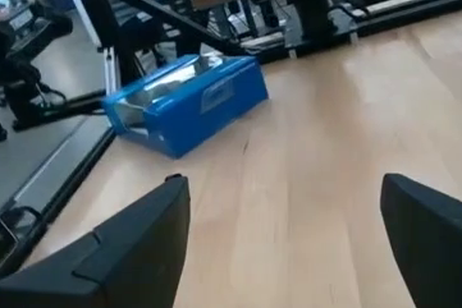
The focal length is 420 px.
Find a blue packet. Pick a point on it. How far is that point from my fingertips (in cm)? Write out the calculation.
Where the fingertips would meet: pixel (294, 197), depth ≈ 10.9 cm
Blue packet: pixel (188, 102), depth ≈ 51.5 cm
Forward = object depth − fingertip depth = 51.5 − 10.9 = 40.6 cm
Right of the fingertips ≈ -9.1 cm
Down from the fingertips ≈ -4.8 cm
Distance = √(forward² + right² + down²) = √(40.6² + (-9.1)² + (-4.8)²) = 41.9 cm
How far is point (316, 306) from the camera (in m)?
0.270
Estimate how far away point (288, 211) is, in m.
0.363
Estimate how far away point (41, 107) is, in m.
0.832
